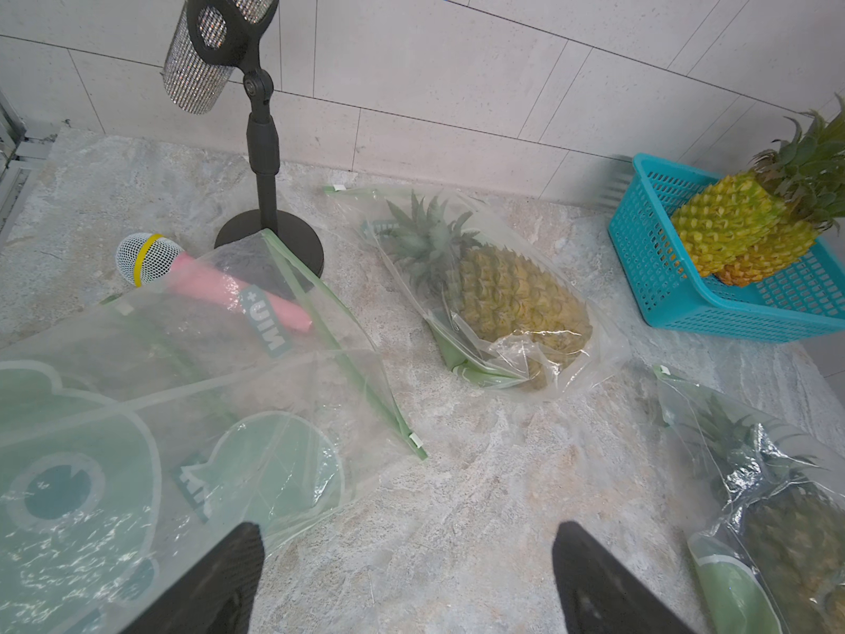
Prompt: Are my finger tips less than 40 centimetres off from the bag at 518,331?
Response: yes

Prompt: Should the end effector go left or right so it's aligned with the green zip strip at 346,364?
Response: Confirmed: left.

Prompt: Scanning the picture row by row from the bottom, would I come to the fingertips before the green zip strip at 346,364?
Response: Yes.

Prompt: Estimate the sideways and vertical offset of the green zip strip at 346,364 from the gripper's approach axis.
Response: Shift 65 millimetres left and 100 millimetres down.

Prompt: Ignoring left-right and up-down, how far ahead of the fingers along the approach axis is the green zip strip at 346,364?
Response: Approx. 241 millimetres.

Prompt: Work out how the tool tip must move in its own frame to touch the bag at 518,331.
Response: Shift 94 millimetres right, 52 millimetres down and 213 millimetres forward.

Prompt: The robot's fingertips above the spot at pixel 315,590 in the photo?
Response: Yes.

